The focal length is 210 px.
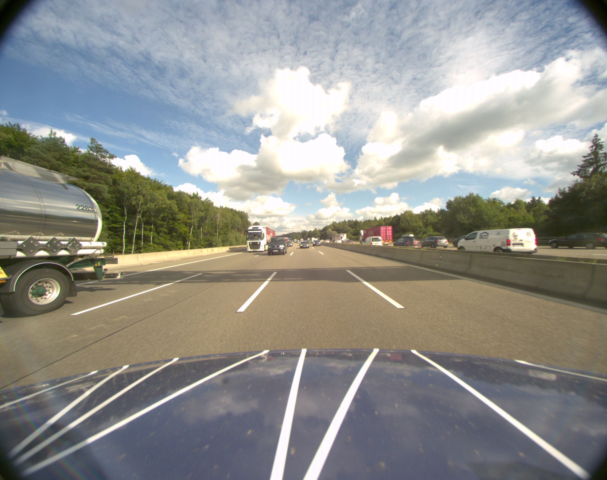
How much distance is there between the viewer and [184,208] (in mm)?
55838

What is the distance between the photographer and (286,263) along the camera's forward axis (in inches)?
620

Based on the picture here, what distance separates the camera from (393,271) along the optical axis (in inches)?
414

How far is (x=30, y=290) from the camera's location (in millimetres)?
4661

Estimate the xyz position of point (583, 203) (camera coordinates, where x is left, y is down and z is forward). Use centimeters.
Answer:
(-3361, -466, 2570)

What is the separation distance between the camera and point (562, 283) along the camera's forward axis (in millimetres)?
5357

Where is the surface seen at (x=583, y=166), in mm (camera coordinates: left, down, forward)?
(-46672, -12735, 35659)

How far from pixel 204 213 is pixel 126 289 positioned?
6189 cm

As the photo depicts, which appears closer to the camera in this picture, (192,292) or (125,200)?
(192,292)

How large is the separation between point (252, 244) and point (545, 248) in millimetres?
28626

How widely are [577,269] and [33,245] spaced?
12882mm

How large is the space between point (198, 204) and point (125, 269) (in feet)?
173

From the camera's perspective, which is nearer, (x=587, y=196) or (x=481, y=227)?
(x=587, y=196)

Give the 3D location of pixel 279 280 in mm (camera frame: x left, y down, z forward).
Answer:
(1051, 1602, 9001)

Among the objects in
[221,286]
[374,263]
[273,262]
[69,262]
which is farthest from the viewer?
[273,262]

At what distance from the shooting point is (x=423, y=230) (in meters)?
63.0

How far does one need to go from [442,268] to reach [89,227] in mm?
13233

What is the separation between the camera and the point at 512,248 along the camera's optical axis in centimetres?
1301

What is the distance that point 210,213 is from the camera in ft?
243

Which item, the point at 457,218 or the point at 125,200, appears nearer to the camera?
the point at 125,200

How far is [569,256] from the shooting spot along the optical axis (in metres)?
14.1

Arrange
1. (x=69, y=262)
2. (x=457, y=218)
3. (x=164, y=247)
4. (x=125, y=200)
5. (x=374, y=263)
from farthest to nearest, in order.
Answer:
1. (x=164, y=247)
2. (x=457, y=218)
3. (x=125, y=200)
4. (x=374, y=263)
5. (x=69, y=262)

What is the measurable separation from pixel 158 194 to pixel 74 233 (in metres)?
44.6
